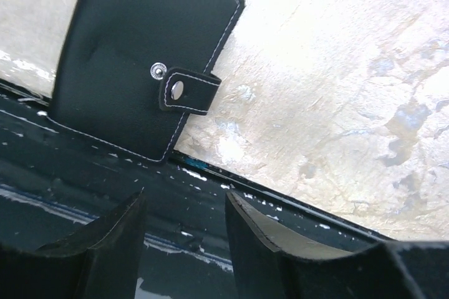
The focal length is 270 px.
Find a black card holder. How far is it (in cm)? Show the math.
Position in the image: (143, 46)
Edge pixels: (65, 40), (217, 87)
Size in pixels = √((217 − 65)² + (87 − 40)²) = 159 px
Real size ≈ 8.3 cm
Depth = focal length × real size / size in pixels = 270 × 8.3 / 159 = 14.1 cm
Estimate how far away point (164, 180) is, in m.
0.19
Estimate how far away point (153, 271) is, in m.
0.21
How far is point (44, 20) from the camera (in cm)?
14.7
